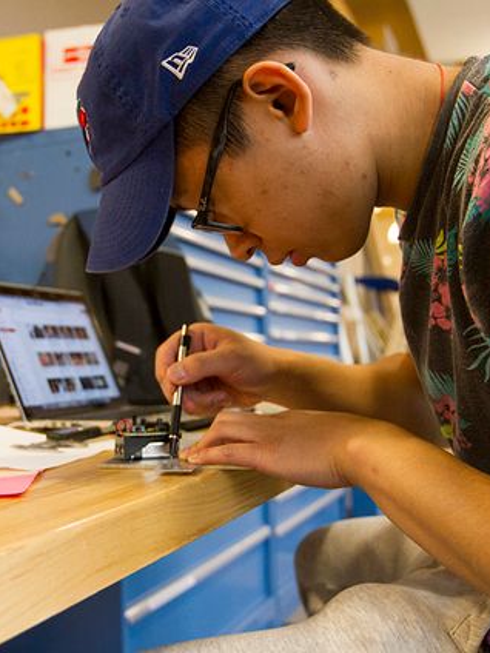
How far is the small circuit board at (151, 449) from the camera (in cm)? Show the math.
Edges: (107, 460), (194, 471)
Physical span ≈ 8.5 cm
Span in pixels = √((194 − 107)² + (471 − 460)²) = 88 px
Focal length ≈ 790 px
Distance from the camera = focal length × physical span / span in pixels = 790 × 8.5 / 88 = 76.3 cm
